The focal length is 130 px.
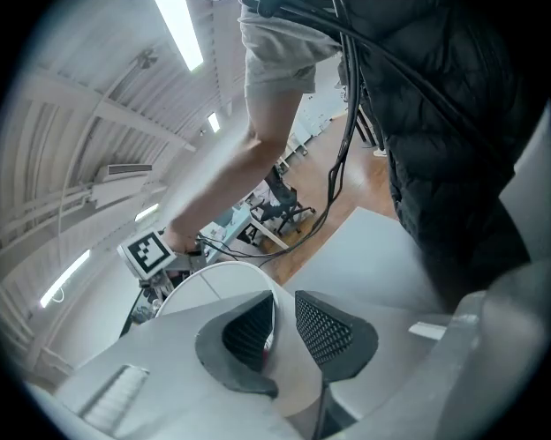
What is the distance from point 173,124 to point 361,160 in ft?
12.542

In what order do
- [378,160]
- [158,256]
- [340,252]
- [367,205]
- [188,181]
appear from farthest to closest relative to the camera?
[188,181]
[378,160]
[367,205]
[340,252]
[158,256]

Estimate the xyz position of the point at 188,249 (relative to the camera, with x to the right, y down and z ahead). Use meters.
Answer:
(-0.171, 0.057, 0.233)

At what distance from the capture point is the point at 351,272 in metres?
0.342

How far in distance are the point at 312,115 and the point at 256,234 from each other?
462.5 centimetres

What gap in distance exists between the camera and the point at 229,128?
359.9cm

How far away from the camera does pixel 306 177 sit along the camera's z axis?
9.105 ft

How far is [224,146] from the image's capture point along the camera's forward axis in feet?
12.226

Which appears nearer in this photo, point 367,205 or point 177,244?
point 177,244

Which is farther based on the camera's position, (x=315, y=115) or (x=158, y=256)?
(x=315, y=115)

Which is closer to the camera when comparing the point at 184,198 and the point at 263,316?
the point at 263,316

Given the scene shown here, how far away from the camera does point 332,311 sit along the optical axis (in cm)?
6.5

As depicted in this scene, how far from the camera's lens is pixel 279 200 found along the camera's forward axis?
5.372 feet

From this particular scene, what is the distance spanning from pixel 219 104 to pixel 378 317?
186.06 inches

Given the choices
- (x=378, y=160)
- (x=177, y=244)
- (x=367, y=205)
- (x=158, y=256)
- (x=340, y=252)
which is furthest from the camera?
(x=378, y=160)

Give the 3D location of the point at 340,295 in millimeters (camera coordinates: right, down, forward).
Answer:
(181, 214, 320)

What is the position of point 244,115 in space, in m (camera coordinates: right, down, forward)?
(-1.018, -3.364, 3.577)

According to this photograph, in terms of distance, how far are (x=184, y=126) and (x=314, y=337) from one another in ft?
13.589

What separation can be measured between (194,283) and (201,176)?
446.2cm

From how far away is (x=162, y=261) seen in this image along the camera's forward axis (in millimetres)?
167

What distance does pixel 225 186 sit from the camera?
8.93 inches

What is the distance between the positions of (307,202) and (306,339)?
2.171 meters

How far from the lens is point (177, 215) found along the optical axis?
0.729ft
